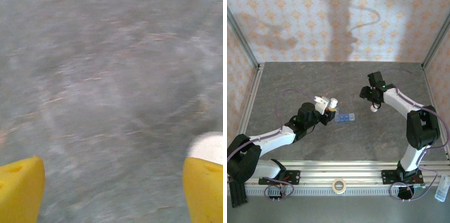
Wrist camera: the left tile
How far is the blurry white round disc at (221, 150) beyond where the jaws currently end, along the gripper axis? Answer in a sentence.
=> Projected onto the approach axis, the distance from the fingertips to the blurry white round disc at (221, 150) comes to 4.5 centimeters.
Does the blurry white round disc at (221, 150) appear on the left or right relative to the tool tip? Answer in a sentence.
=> To line up with the blurry white round disc at (221, 150), the gripper must shift right.
